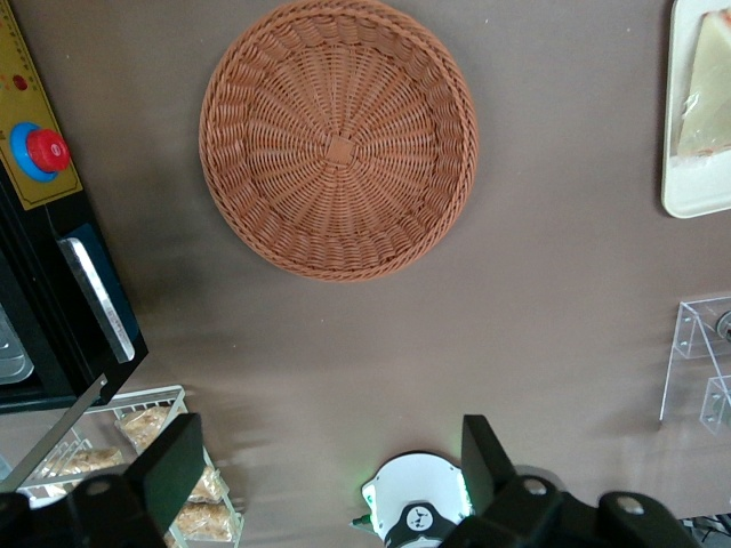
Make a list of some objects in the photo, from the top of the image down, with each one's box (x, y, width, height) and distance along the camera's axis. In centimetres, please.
- round wicker basket: [200, 0, 277, 281], 49.5 cm
- white tray: [662, 0, 69, 218], 53.5 cm
- clear acrylic stand: [660, 297, 71, 138], 66.6 cm
- wrapped bread: [115, 406, 55, 47], 65.1 cm
- wrapped bread: [41, 448, 83, 49], 59.3 cm
- wrapped bread: [175, 503, 61, 38], 74.3 cm

